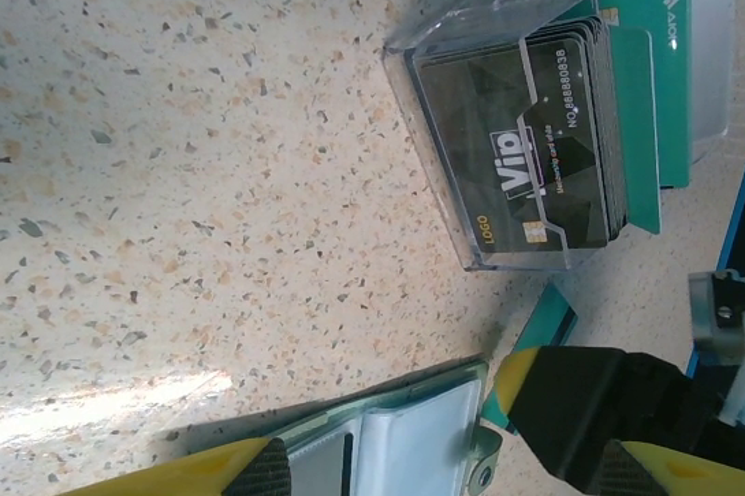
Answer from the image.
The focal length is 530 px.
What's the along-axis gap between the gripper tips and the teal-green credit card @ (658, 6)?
14.2 cm
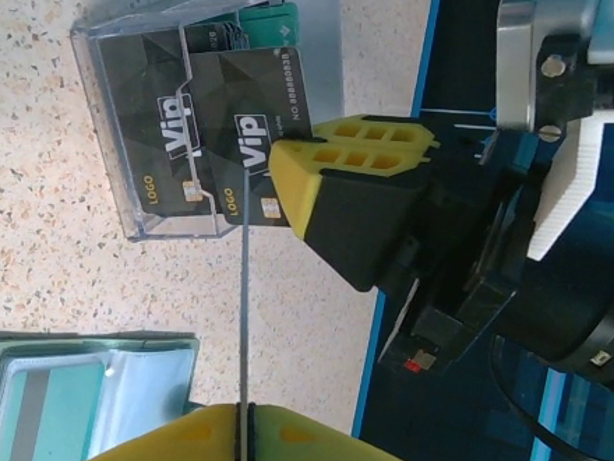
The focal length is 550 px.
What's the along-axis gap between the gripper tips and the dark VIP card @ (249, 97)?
16.1 cm
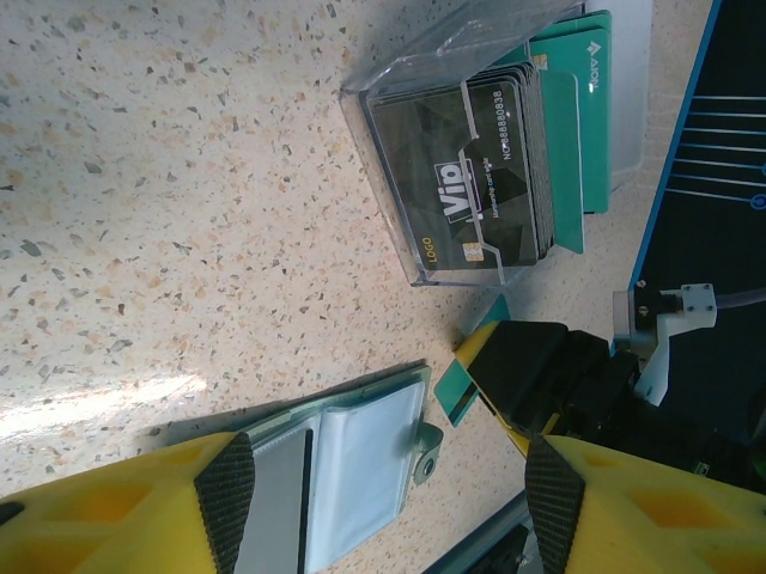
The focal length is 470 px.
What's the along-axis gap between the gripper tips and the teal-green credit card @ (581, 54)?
14.1 cm
